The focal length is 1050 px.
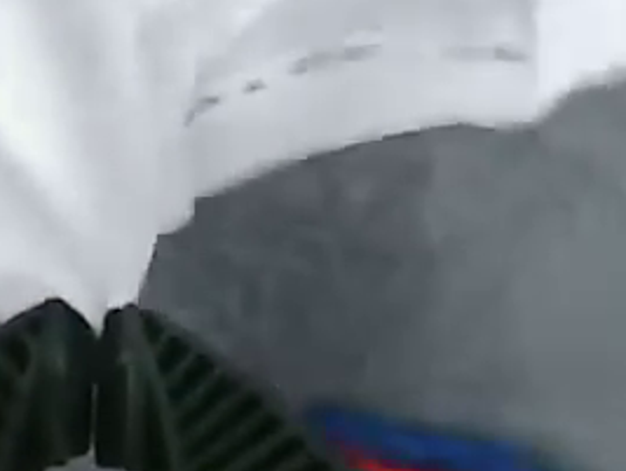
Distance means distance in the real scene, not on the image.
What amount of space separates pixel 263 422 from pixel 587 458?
27.6cm

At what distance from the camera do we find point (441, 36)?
0.938 ft

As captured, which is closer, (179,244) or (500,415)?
(179,244)

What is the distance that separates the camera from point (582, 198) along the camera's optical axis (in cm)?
32.8

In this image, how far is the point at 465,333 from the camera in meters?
0.32

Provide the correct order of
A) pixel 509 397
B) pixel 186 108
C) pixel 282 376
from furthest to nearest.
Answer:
pixel 509 397 → pixel 282 376 → pixel 186 108

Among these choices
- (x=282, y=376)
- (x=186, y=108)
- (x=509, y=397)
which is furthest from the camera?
(x=509, y=397)

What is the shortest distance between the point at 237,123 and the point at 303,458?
168 mm

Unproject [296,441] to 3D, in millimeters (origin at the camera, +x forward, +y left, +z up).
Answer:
(108, 2, -21)

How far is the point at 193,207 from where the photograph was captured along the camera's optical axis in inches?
10.47

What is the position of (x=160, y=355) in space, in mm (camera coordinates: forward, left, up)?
(123, 18, -14)

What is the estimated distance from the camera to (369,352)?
30.9 centimetres

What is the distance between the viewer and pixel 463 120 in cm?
29.8

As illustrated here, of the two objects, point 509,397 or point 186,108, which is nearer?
point 186,108

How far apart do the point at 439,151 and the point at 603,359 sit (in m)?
0.10

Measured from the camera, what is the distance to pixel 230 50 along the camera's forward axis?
0.26m

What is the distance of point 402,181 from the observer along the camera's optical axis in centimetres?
29.5

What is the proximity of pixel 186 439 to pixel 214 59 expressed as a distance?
0.524ft

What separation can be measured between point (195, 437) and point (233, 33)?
0.533ft

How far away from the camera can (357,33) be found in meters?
0.27

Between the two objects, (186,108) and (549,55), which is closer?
(186,108)

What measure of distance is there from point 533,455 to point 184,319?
136 millimetres

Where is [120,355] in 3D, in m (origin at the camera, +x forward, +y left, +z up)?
(0.126, 0.023, -0.014)
